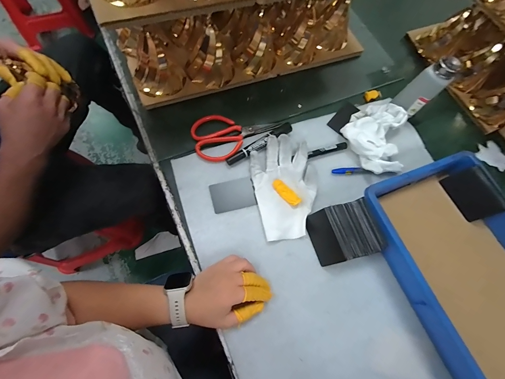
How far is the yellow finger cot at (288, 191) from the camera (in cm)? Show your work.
Endpoints: (273, 181), (299, 204)
Real span ≈ 6.1 cm
Apparent span = sqrt((299 - 273)^2 + (204 - 181)^2) = 35 px
Focal length ≈ 240 px
Depth = focal length * real span / apparent span = 240 * 6.1 / 35 = 41.8 cm
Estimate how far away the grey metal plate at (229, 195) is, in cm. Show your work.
Endpoints: (211, 200), (253, 190)
Real span ≈ 7.7 cm
Apparent span = sqrt((253 - 211)^2 + (200 - 190)^2) = 43 px
Depth = focal length * real span / apparent span = 240 * 7.7 / 43 = 43.0 cm
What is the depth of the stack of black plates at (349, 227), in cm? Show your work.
Endpoints: (311, 242), (376, 225)
Real span ≈ 11.1 cm
Apparent span = sqrt((376 - 311)^2 + (242 - 225)^2) = 67 px
Depth = focal length * real span / apparent span = 240 * 11.1 / 67 = 39.8 cm
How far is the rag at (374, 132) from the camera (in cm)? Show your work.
Endpoints: (379, 100), (379, 174)
Real span ≈ 14.5 cm
Apparent span = 174 - 100 = 74 px
Depth = focal length * real span / apparent span = 240 * 14.5 / 74 = 47.0 cm
